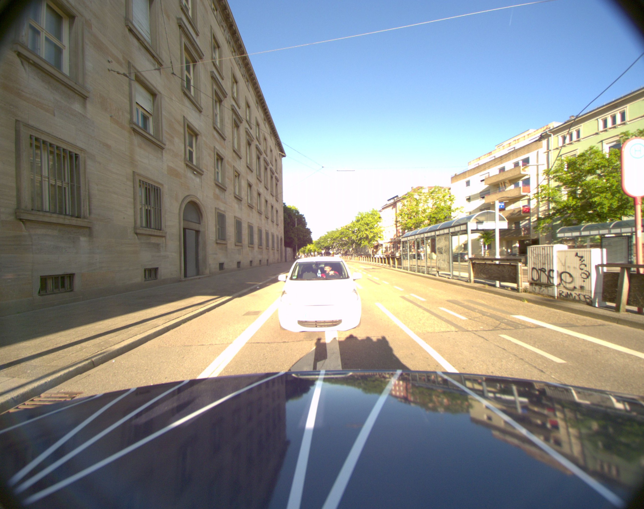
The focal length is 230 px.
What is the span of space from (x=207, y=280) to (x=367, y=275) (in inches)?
414

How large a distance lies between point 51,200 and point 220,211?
9737 millimetres

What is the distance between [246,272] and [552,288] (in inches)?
734

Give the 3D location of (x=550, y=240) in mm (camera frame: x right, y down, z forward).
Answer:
(28271, -2071, 28088)

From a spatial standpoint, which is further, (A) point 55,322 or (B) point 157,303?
(B) point 157,303

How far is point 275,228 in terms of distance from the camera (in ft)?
112

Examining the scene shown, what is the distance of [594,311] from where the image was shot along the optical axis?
520 cm

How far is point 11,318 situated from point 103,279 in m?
2.35

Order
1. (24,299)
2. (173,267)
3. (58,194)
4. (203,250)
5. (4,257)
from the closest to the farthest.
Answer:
(4,257)
(24,299)
(58,194)
(173,267)
(203,250)

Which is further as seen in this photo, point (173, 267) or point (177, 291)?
point (173, 267)

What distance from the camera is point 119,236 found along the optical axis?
324 inches

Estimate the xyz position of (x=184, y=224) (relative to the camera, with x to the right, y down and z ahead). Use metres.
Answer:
(-7.65, -1.79, 12.46)

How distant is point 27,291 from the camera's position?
224 inches

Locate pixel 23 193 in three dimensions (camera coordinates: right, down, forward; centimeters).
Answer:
(-741, -156, 559)

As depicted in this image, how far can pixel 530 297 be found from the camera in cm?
689

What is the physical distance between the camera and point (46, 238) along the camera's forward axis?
6082 mm

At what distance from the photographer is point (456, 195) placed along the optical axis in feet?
138

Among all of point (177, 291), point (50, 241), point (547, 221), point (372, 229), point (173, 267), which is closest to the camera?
point (50, 241)

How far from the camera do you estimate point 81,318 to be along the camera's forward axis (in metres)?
5.70

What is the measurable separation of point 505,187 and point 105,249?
46395 millimetres

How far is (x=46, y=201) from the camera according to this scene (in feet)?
20.9

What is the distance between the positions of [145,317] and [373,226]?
61.6 metres

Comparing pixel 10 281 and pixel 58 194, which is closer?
pixel 10 281
